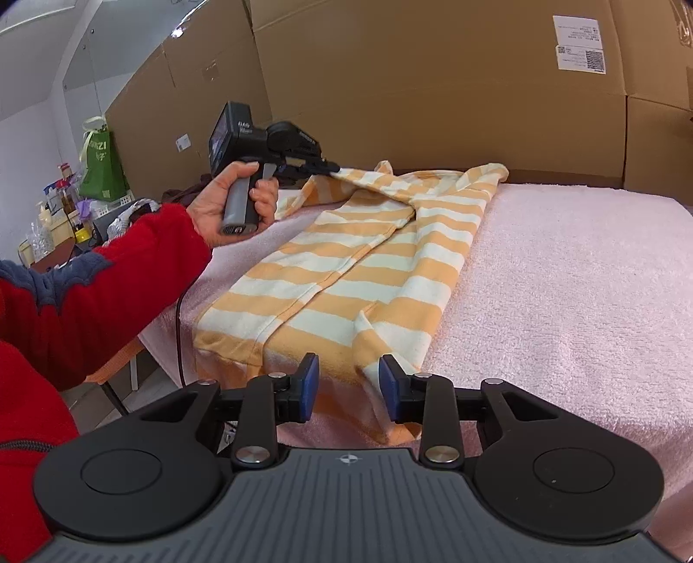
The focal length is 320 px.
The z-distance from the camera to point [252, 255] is 400 mm.
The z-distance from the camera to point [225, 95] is 643 mm.
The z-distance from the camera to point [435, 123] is 470 mm.
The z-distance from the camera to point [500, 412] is 69 mm.
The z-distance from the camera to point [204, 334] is 257 mm.
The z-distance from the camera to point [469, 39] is 355 mm.
